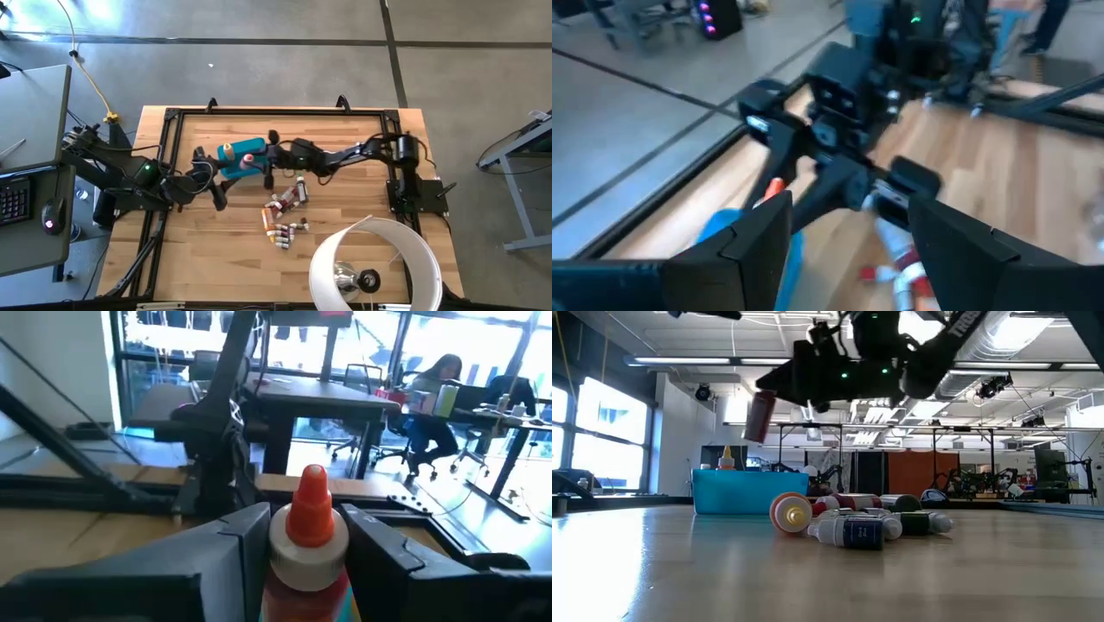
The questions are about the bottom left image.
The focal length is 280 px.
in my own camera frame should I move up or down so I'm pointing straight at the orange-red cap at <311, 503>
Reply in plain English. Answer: That's a move up.
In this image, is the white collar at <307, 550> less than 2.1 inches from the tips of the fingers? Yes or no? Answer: Yes.
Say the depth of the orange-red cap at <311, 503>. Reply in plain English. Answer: Roughly 3.3 inches from the viewpoint.
